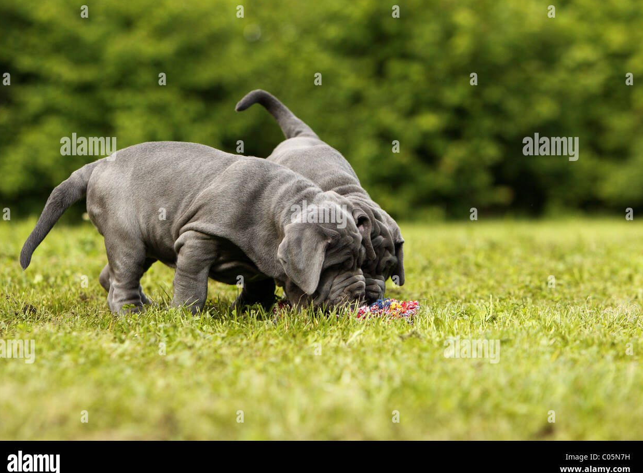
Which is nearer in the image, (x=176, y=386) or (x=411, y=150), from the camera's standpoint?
(x=176, y=386)

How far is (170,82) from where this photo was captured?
1647 cm

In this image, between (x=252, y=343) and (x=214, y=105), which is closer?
(x=252, y=343)

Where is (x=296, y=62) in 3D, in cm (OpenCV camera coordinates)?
(-71, -495, 1858)

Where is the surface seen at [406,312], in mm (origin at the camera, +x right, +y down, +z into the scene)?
(523, 466, 4020)

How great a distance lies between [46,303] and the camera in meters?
4.41

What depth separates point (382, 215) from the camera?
4405 millimetres

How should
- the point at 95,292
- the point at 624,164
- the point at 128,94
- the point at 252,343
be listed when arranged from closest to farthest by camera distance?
1. the point at 252,343
2. the point at 95,292
3. the point at 128,94
4. the point at 624,164

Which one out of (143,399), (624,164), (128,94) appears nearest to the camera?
(143,399)

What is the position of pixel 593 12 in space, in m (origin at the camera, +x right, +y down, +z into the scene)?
(8.54, -7.01, 20.56)

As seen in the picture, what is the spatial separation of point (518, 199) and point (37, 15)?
13861mm

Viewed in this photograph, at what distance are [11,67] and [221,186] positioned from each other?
14823mm

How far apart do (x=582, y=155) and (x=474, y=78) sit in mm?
4627

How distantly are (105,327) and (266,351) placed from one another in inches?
42.3

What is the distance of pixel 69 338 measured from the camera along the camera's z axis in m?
3.36

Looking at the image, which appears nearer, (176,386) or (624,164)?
(176,386)

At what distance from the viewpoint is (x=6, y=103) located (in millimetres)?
16056

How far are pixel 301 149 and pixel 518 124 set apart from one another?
1432 centimetres

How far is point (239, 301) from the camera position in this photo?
15.2ft

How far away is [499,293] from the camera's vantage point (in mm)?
5270

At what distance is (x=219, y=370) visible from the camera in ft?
9.63

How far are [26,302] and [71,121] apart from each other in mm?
12389
